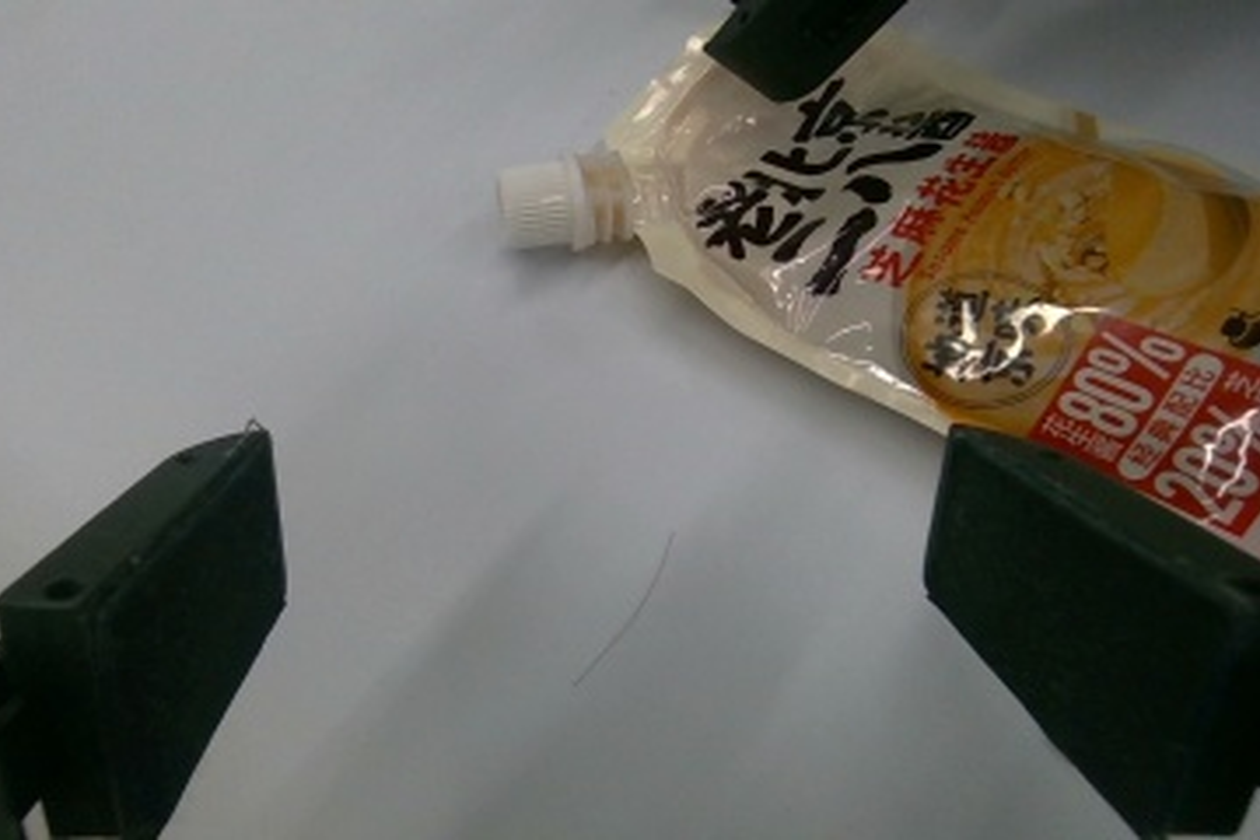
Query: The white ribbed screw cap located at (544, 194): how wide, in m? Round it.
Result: 0.02
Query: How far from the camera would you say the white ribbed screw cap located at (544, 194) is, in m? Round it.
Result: 0.16
